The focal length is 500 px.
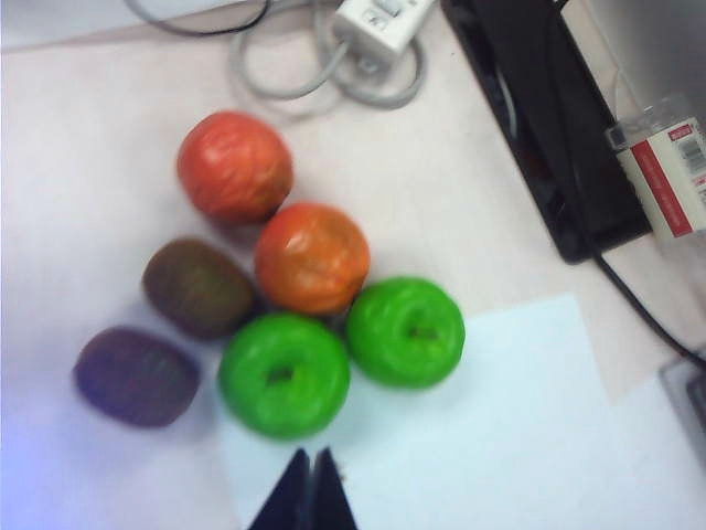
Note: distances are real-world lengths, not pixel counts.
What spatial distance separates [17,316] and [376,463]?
259 millimetres

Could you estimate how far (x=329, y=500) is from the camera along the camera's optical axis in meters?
0.081

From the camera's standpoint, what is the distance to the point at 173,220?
35.8 centimetres

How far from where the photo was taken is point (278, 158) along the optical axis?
0.319 m

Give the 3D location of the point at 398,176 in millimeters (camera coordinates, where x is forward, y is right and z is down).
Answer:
(405, 32, -70)

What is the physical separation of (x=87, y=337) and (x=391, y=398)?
0.211m

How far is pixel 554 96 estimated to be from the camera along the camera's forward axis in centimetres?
44.2

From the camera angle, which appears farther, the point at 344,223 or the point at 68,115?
the point at 68,115

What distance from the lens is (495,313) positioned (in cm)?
40.0

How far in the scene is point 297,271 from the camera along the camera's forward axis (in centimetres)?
30.4

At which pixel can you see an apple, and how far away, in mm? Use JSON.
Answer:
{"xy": [285, 374], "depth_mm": 287}

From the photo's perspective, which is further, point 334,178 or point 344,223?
point 334,178

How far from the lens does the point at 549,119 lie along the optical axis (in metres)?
0.435

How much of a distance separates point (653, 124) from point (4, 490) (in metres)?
0.522

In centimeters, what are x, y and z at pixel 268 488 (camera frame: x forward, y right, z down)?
(33.8, -6.1, 15.1)

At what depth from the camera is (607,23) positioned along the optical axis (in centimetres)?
48.2

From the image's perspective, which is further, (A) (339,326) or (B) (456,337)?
(A) (339,326)

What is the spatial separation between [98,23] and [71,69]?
0.038 metres
